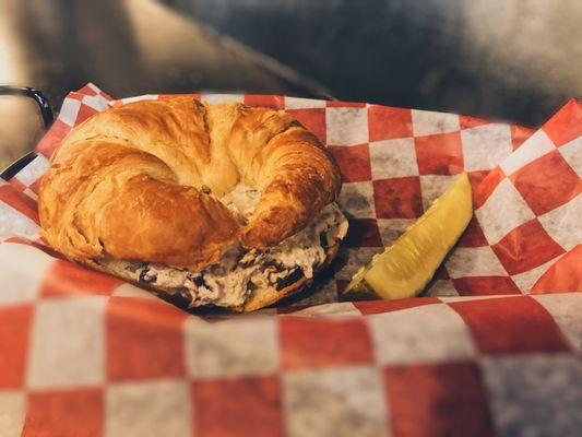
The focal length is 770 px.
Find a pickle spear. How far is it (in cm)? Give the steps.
Pixel: (416, 249)
Opposite edges: (343, 299), (471, 195)
Size in pixels = √((471 − 343)² + (299 − 195)²) = 165 px
Physical size ≈ 8.0 cm
Depth = focal length × physical size / size in pixels = 770 × 8.0 / 165 = 37.3 cm
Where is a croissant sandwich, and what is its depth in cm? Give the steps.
Pixel: (196, 201)
Opposite edges: (43, 184), (346, 221)
Size in pixels = √((346 − 43)² + (221 − 184)²) = 305 px
Physical size ≈ 13.6 cm
Depth = focal length × physical size / size in pixels = 770 × 13.6 / 305 = 34.3 cm
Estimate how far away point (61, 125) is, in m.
0.451
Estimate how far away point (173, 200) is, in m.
0.325
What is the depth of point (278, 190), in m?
0.335
